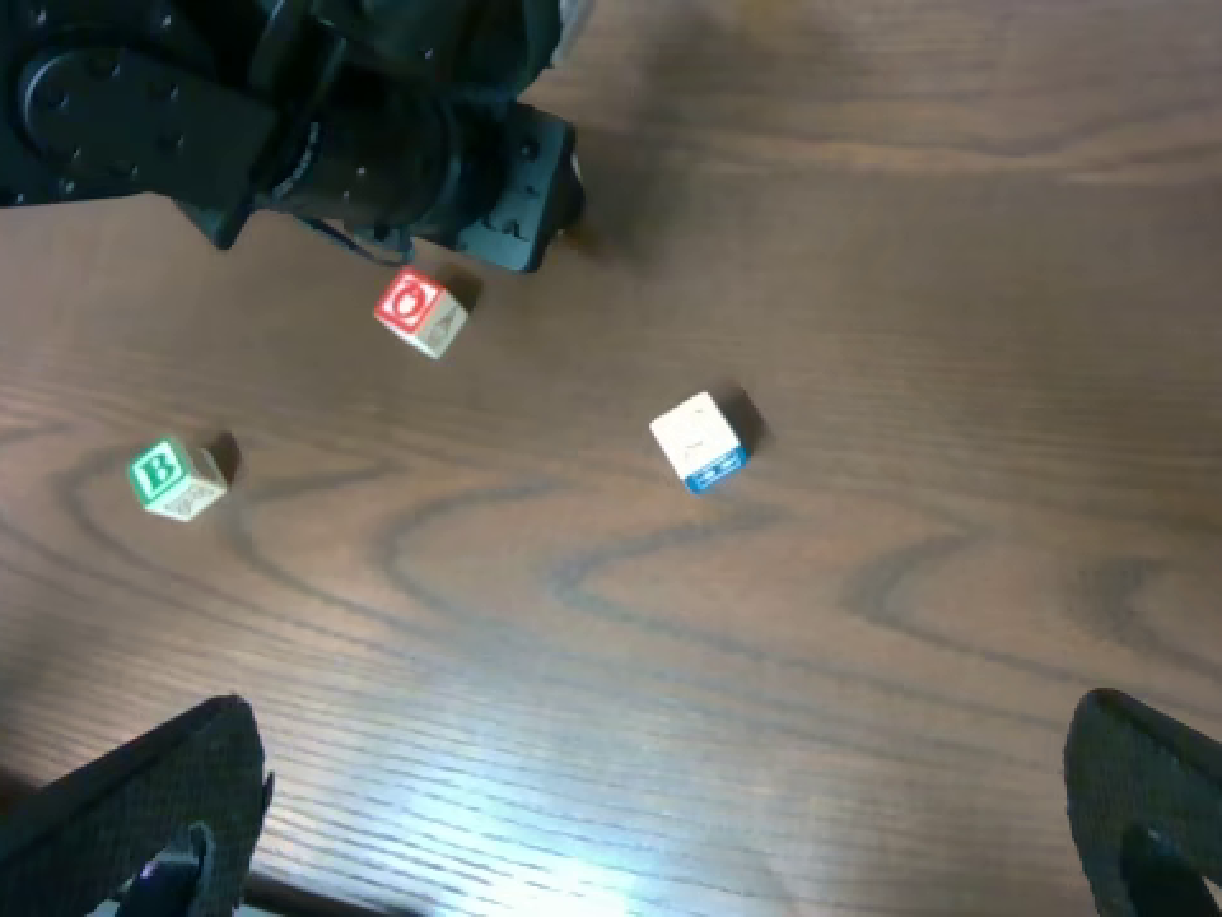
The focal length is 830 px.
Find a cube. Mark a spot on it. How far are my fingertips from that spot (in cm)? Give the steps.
Where the fingertips would meet: at (649, 757), depth ≈ 9.5 cm
Cube: at (418, 309), depth ≈ 41.6 cm
Forward = object depth − fingertip depth = 41.6 − 9.5 = 32.1 cm
Right of the fingertips ≈ -11.7 cm
Down from the fingertips ≈ -10.8 cm
Distance = √(forward² + right² + down²) = √(32.1² + (-11.7)² + (-10.8)²) = 35.8 cm
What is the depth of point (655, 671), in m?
0.369
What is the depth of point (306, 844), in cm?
38.0
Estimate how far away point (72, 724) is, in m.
0.424
